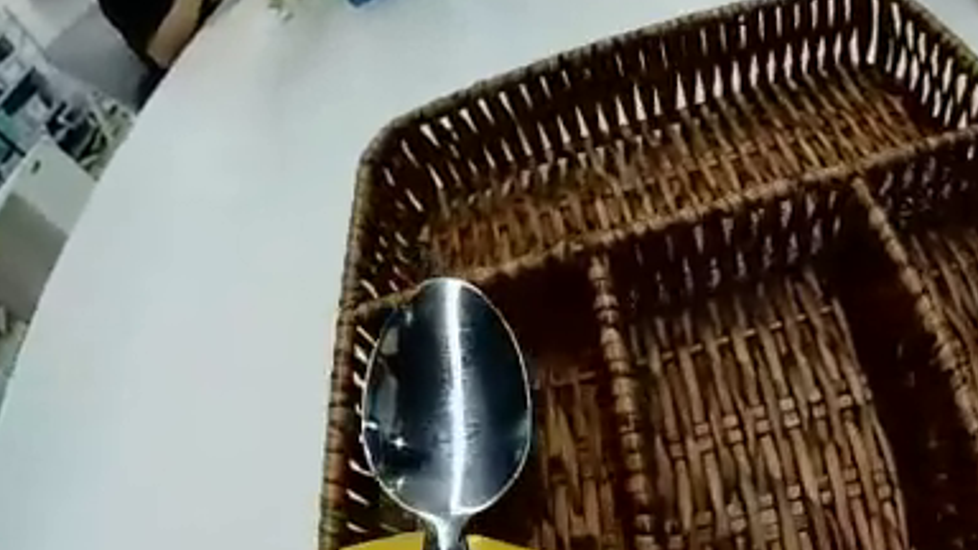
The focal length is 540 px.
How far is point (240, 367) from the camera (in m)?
0.275
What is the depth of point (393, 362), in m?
0.129
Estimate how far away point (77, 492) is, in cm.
29.4
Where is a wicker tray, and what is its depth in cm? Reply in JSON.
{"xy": [864, 467], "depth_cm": 11.3}
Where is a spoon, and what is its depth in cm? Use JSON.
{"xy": [446, 436], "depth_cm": 11.6}
